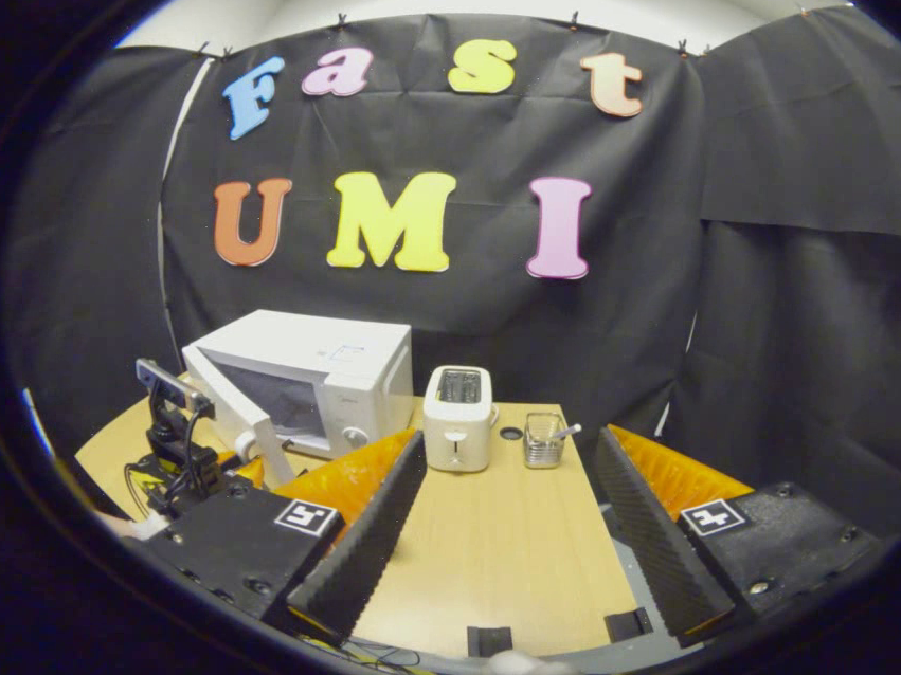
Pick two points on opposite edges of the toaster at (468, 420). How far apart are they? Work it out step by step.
Actual size ≈ 13.7 cm
Opposite edges: (422, 420), (497, 420)
Size in the image = 497 - 422 = 75 px
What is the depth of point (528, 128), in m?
0.840
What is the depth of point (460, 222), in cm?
90.6
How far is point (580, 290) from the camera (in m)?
0.931
